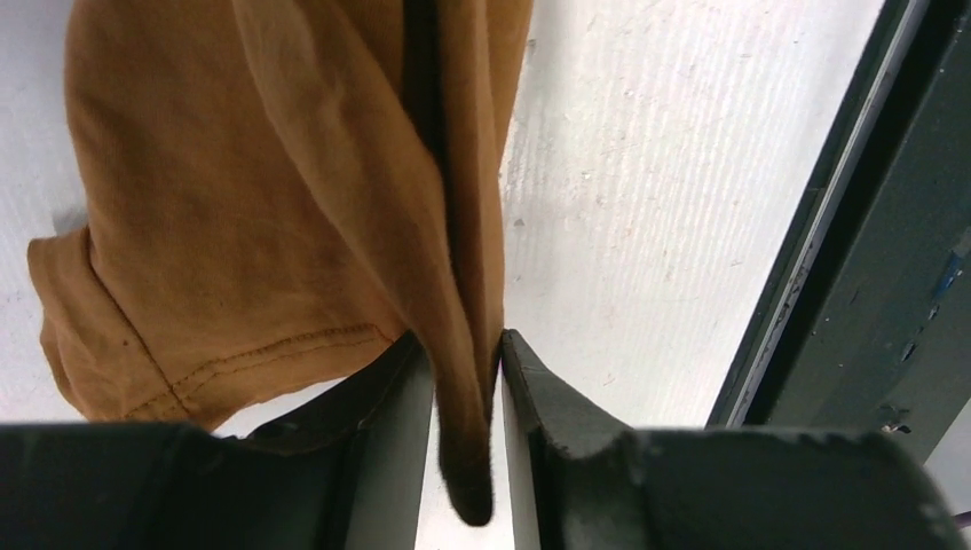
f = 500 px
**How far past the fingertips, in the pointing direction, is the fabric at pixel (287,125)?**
0.8 inches ahead.

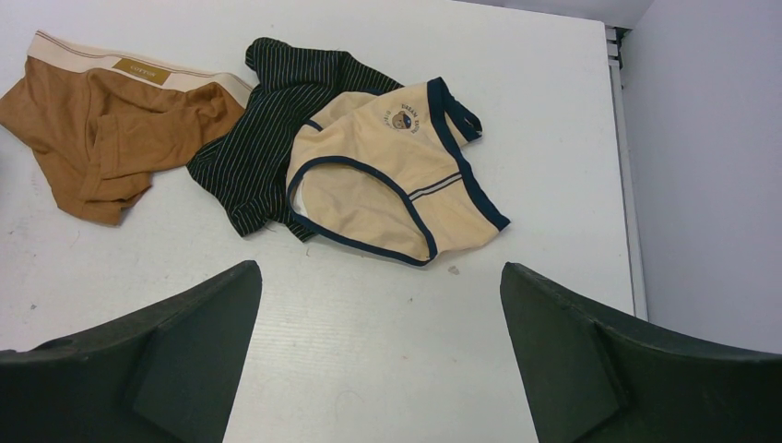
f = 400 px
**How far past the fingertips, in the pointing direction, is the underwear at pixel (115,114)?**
11.5 inches ahead.

